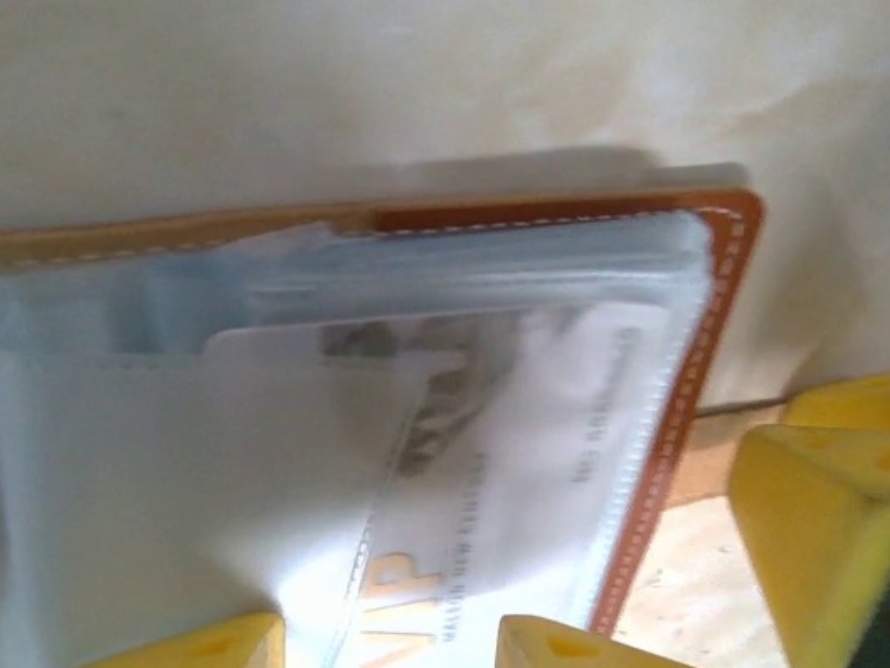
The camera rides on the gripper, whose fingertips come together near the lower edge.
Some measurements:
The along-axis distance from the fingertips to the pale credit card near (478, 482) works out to 0.6 in.
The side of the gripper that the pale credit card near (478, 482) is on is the right.
